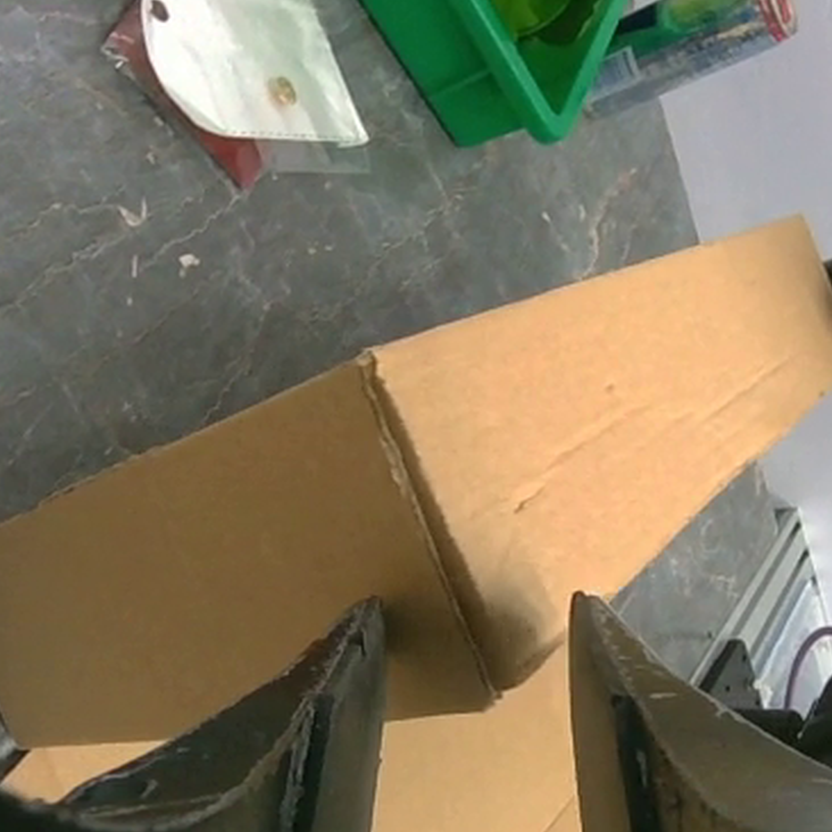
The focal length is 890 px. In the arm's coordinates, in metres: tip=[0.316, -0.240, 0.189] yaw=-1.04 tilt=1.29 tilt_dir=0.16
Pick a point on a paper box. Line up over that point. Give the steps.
Paper box: pixel (505, 460)
Going straight down, the gripper lands at: (472, 614)
Error right in the picture ≈ 0.007 m
Error up in the picture ≈ 0.027 m
Picture right, in the arm's axes = (cos(yaw), sin(yaw)) = (cos(-1.04), sin(-1.04)) = (0.506, -0.862)
Picture up, in the arm's axes = (-sin(yaw), cos(yaw)) = (0.862, 0.506)
Move = error right × picture right + error up × picture up = 0.007 × (0.506, -0.862) + 0.027 × (0.862, 0.506) = (0.027, 0.008) m
Target = tip + move = (0.316, -0.240) + (0.027, 0.008) = (0.343, -0.232) m
Distance to move = √(0.027² + 0.008²) = 0.028 m
Already lined up (within 0.02 m)? 0.028 ≥ 0.02, so no
